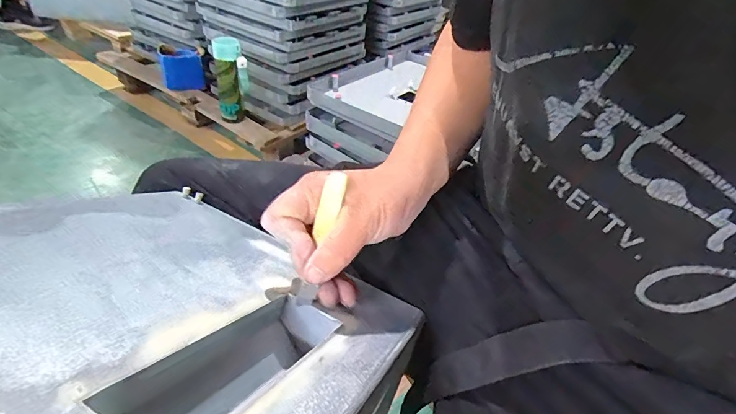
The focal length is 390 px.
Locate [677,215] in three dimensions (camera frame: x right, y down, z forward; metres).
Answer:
(0.151, 0.004, 0.191)

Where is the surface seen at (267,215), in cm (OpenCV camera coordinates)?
(-7.4, 0.7, 28.7)

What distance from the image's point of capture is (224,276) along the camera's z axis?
0.300 meters

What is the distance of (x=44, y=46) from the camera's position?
2098 mm

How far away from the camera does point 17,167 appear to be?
117.7cm

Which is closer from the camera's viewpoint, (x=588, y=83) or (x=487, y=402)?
(x=588, y=83)

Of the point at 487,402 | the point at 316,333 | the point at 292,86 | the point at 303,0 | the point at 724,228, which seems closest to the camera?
the point at 724,228

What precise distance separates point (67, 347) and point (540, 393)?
276mm

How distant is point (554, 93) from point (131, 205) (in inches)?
14.43

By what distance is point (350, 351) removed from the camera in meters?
0.255

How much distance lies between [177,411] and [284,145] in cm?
101.6

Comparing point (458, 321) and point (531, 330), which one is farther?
point (458, 321)

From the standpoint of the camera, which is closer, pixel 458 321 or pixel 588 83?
pixel 588 83

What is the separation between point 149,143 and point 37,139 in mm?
393

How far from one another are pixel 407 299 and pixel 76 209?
29.2 centimetres

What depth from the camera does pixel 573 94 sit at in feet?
0.707

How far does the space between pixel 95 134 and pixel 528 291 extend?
147.4 centimetres

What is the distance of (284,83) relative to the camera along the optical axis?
1.196 meters

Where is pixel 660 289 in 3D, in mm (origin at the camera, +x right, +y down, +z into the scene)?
(147, 41, 197)

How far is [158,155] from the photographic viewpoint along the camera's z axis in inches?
49.73

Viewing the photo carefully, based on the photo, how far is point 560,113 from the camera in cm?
21.9

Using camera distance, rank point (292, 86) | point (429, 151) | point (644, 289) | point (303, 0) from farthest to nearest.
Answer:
point (292, 86), point (303, 0), point (429, 151), point (644, 289)

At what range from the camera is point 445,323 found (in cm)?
32.9
